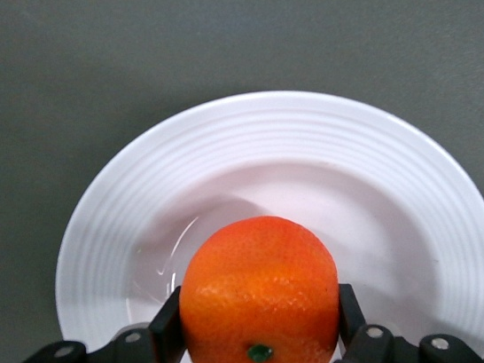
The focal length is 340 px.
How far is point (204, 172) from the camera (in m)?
0.156
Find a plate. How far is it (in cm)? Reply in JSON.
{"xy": [331, 163], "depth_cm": 15.8}
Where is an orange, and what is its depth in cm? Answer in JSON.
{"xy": [259, 296], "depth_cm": 11.9}
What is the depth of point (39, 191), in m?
0.181
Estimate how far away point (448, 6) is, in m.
0.163
